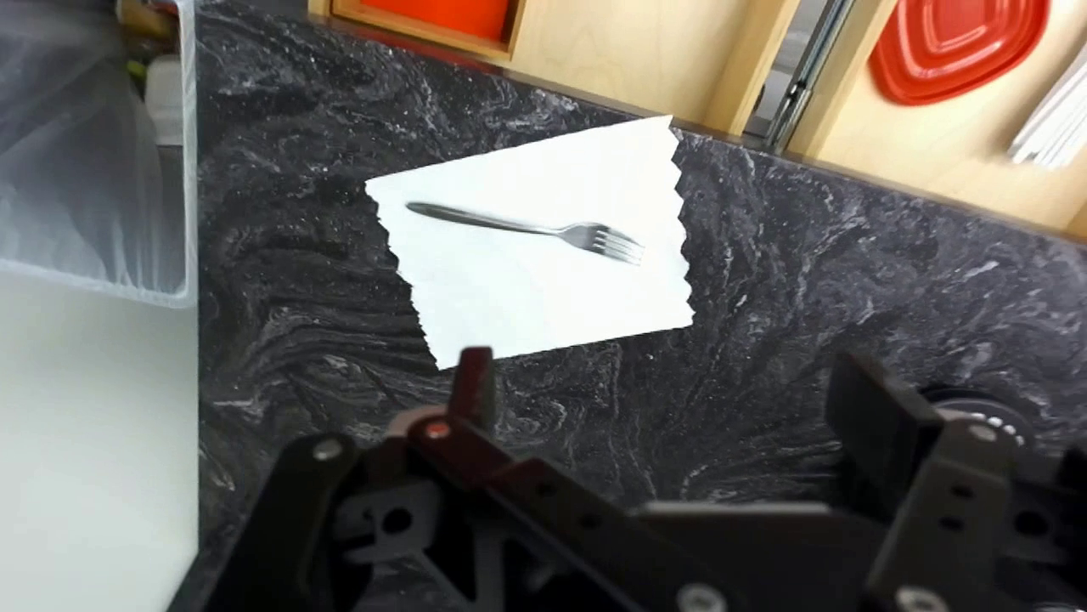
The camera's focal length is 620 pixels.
Which way, right or left, should you tell someone standing in front of the camera and facing it to turn so the red lid is straight ahead?
A: left
B: right
Answer: A: left
Which side edge of the image is the red lid close to, left or right?
A: right
B: left
Answer: A: right
Which side of the frame should the arm head for if it wants to touch the lined bin seen at (94, 169): left or right?
A: right
B: left
Answer: B: left
